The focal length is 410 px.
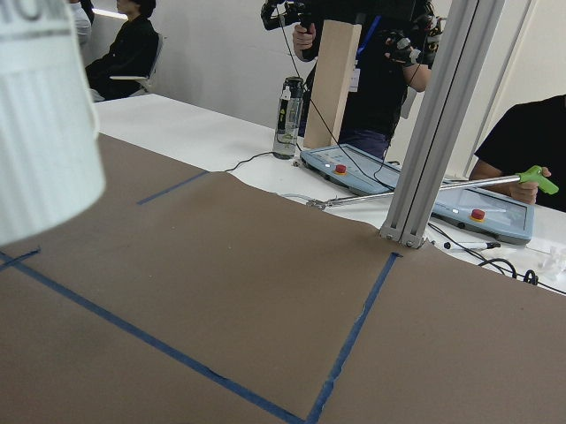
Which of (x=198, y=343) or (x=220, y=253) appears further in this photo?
(x=220, y=253)

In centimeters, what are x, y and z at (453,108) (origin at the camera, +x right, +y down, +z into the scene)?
(22.6, -13.7, 54.8)

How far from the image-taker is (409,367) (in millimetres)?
439

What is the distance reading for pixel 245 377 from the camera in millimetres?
398

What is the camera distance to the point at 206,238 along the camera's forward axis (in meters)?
0.606

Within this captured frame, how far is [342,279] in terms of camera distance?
1.844ft

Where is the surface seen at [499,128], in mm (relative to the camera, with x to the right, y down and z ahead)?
(748, -286, 1421)

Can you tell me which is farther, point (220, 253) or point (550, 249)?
point (550, 249)

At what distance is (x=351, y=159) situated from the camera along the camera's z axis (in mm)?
1208

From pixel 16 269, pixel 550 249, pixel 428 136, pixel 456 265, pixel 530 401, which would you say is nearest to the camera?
pixel 530 401

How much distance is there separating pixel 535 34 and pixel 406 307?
2137mm

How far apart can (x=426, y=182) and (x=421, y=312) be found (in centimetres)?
19.2

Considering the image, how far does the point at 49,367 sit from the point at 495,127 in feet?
4.882

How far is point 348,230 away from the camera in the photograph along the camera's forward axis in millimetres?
685

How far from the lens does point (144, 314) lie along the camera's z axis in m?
0.454

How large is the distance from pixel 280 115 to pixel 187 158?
0.293 meters

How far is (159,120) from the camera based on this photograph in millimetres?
1407

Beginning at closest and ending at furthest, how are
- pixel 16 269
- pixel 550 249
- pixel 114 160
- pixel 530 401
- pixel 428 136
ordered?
pixel 530 401, pixel 16 269, pixel 428 136, pixel 114 160, pixel 550 249

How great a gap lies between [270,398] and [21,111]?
0.318m

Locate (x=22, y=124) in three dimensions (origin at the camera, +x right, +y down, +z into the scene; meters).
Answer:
(-0.109, -0.036, 0.170)

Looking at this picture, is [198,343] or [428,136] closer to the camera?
[198,343]

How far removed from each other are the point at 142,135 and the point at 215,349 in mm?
976

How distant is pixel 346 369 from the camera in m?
0.425
